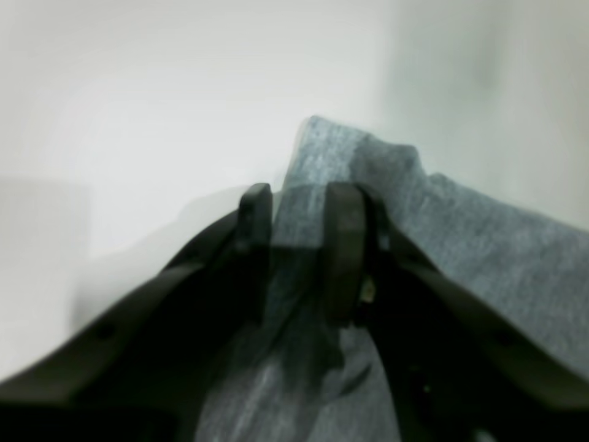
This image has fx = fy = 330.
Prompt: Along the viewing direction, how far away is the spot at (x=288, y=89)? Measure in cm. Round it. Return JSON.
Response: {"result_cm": 12}

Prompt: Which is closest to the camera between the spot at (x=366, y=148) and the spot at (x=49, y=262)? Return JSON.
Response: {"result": "spot at (x=49, y=262)"}

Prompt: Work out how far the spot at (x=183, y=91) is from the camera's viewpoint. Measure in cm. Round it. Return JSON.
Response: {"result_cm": 11}

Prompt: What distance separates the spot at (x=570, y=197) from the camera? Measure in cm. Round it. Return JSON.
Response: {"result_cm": 14}

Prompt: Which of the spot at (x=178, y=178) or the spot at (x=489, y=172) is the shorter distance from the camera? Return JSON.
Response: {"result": "spot at (x=178, y=178)"}

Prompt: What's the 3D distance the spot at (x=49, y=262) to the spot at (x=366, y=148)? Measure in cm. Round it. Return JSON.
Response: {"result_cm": 11}

